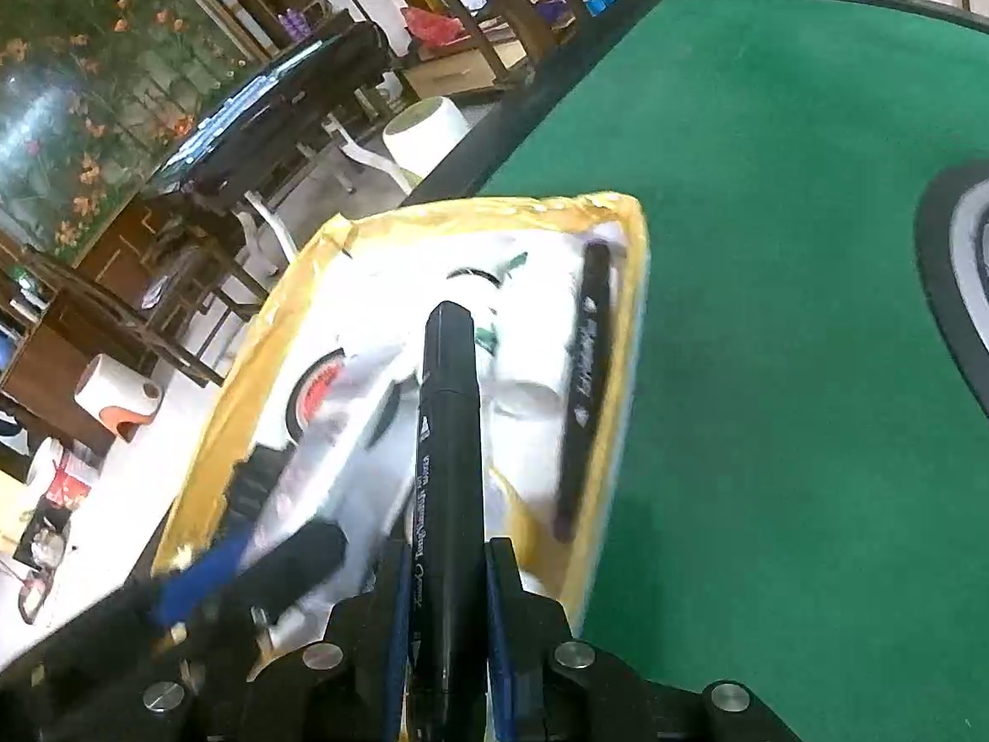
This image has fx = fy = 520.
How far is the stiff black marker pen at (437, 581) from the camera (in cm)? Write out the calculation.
Actual span: about 1.5 cm
Edges: (410, 581), (487, 583)
Apparent span = sqrt((487 - 410)^2 + (583 - 581)^2) = 77 px
Distance = focal length * actual span / apparent span = 520 * 1.5 / 77 = 10.1 cm
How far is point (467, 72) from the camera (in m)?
1.98
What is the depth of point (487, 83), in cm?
198.1
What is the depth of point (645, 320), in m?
0.20
